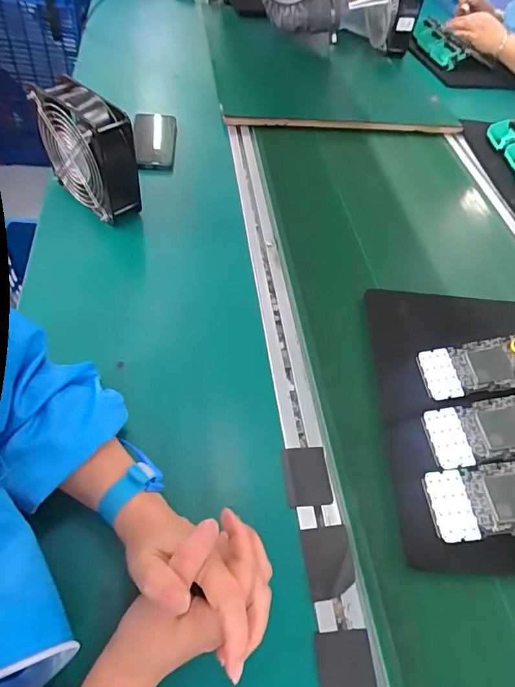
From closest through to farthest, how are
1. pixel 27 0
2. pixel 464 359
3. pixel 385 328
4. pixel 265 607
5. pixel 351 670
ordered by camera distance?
pixel 265 607 < pixel 351 670 < pixel 464 359 < pixel 385 328 < pixel 27 0

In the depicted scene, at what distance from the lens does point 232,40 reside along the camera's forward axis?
113.9 centimetres

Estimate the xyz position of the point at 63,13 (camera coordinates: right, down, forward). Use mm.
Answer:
(-641, -1092, 1490)

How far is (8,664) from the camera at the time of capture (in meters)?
0.263

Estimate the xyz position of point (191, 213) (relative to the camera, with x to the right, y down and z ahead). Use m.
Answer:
(-0.107, -0.210, 0.730)

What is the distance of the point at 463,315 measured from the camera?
0.579 meters

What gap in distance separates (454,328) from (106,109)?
1.698 ft

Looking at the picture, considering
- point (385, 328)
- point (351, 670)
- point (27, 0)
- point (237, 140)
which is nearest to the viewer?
point (351, 670)

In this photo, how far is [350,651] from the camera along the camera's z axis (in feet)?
1.201

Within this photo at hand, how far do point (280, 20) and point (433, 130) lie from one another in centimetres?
51.2

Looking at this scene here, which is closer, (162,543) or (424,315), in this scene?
(162,543)

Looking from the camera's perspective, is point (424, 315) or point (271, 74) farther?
point (271, 74)

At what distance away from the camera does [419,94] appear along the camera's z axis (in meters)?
1.054

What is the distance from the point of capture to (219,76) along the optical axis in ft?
3.822

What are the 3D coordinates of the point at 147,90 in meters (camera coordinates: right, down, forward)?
(-0.264, -0.605, 1.079)

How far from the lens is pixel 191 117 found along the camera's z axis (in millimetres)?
942

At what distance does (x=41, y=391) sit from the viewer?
39.9 centimetres

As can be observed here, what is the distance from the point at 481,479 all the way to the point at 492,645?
13.9 cm

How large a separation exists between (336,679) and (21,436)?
0.322 m

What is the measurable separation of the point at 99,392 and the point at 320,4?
1098 mm

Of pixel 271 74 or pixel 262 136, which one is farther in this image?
pixel 271 74

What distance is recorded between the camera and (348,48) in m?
1.107

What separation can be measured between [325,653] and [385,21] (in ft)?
4.181
